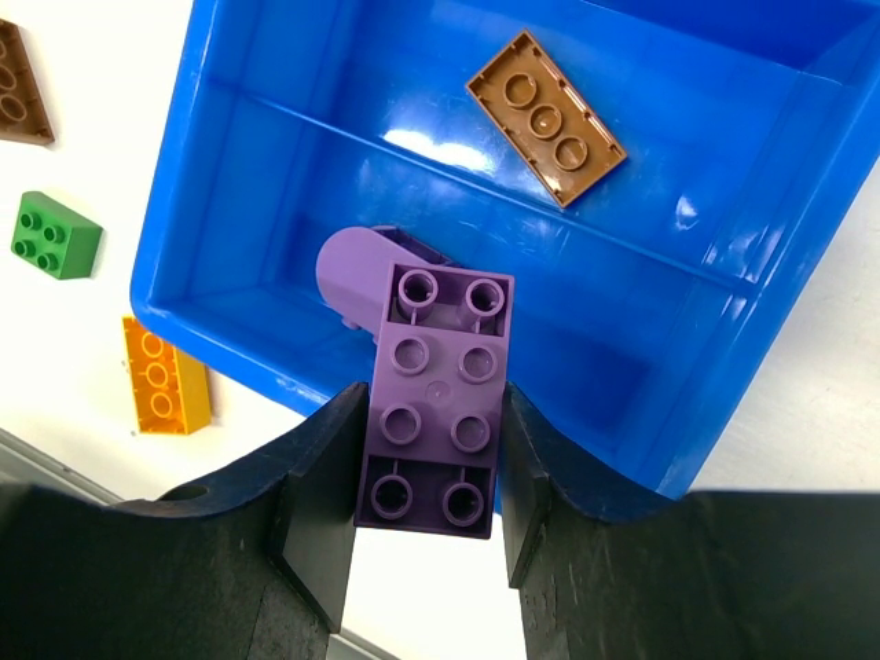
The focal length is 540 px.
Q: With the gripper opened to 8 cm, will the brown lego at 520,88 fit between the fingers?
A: yes
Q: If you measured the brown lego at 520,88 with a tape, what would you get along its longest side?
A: 6.3 cm
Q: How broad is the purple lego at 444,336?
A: 3.0 cm
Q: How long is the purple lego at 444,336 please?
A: 6.2 cm
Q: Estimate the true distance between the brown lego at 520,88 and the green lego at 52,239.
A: 24.8 cm
